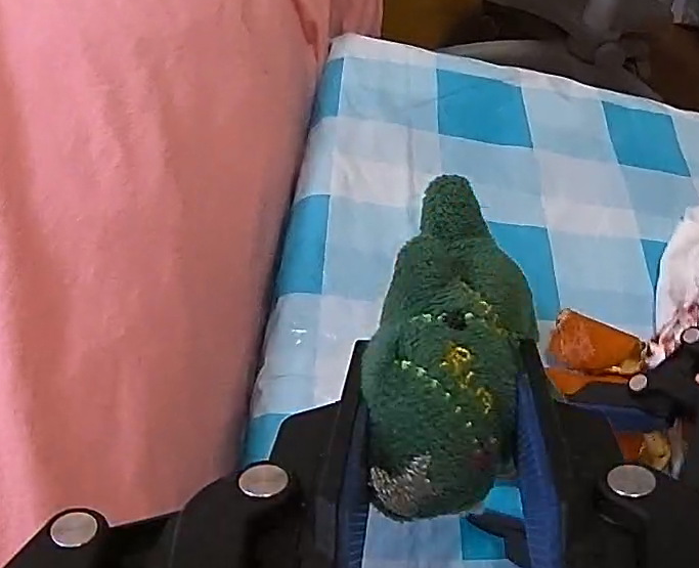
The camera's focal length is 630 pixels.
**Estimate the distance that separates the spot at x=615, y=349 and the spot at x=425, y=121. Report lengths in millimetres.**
161 mm

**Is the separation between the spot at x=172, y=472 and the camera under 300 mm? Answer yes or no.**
yes

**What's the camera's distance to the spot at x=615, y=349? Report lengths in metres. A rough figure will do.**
0.26 m

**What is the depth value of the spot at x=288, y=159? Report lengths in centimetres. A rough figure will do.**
30 cm

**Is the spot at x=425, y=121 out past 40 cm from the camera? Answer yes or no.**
no

